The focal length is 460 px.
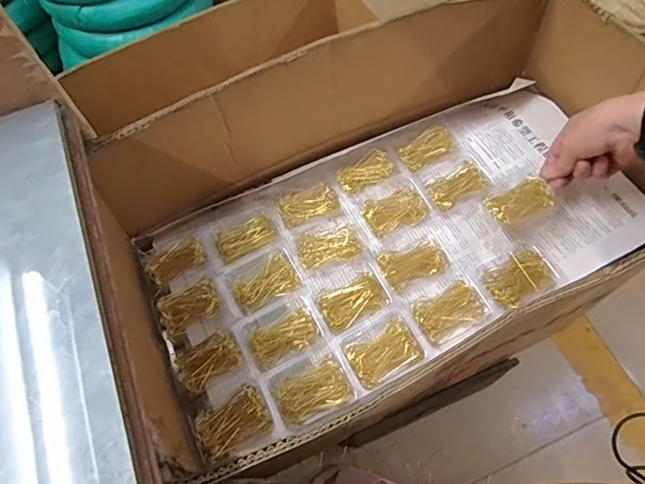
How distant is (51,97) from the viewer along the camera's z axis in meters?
0.427

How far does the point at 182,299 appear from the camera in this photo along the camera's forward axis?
0.544 meters

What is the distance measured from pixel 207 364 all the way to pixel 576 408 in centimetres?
85.2

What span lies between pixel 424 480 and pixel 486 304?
0.618 metres

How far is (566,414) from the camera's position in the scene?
0.968 m

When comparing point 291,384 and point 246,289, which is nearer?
point 291,384

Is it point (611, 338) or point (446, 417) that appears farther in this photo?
point (611, 338)

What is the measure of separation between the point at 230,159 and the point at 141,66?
45.2 cm

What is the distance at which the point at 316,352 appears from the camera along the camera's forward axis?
504mm

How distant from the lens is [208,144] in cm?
56.6

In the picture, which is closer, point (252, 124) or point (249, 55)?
point (252, 124)

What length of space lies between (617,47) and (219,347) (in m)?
0.548

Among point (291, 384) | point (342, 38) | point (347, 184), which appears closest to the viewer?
point (291, 384)

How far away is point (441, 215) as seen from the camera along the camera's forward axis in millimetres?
565

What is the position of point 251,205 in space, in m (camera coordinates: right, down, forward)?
(-0.092, -0.046, 0.607)

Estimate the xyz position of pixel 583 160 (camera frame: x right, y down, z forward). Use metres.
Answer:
(0.273, -0.085, 0.479)

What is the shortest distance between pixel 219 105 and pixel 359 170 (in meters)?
0.187

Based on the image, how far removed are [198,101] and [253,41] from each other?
1.783 ft

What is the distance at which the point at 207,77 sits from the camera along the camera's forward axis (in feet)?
3.195

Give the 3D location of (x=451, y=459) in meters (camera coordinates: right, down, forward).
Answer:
(0.269, 0.452, 0.936)

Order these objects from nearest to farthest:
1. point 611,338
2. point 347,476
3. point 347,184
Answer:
1. point 347,184
2. point 347,476
3. point 611,338

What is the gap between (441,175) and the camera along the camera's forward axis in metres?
0.605

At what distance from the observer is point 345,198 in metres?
0.598
